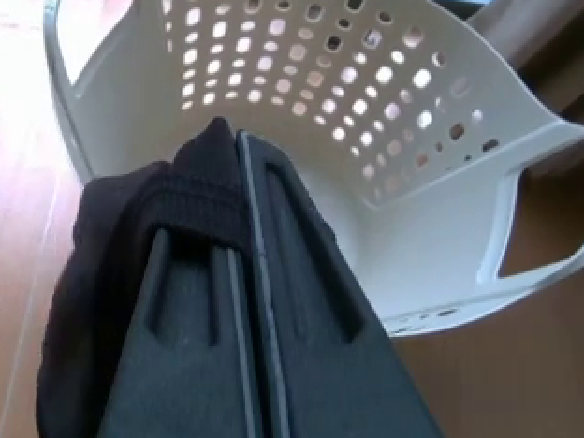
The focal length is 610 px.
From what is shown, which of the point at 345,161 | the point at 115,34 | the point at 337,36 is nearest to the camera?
the point at 115,34

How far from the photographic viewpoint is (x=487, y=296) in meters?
0.502

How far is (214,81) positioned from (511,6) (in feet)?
1.226

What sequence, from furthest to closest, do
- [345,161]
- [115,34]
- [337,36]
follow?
1. [345,161]
2. [337,36]
3. [115,34]

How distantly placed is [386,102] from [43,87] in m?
0.484

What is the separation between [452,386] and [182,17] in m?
0.581

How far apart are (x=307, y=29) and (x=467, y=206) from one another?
0.268 metres

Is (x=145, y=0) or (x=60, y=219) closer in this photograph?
(x=145, y=0)

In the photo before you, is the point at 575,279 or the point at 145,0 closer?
the point at 145,0

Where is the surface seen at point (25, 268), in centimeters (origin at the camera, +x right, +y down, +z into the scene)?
(-34.5, 6.6, 74.2)

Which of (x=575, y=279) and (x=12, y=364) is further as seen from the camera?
(x=575, y=279)

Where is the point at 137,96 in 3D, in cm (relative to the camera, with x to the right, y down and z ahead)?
(-17.8, -14.2, 67.4)

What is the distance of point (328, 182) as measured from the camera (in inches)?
33.28

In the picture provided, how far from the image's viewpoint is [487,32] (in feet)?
2.665

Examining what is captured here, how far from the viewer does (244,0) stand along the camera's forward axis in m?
0.659

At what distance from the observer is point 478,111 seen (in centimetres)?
63.6

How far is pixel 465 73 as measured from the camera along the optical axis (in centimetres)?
63.9

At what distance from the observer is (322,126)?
824 millimetres

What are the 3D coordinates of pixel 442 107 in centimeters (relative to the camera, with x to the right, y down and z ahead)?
(15.7, -11.9, 67.2)

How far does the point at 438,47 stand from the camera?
0.647 metres

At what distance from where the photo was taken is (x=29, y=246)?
75.2cm

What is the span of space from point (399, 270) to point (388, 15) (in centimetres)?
27.2

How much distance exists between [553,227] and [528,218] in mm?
38
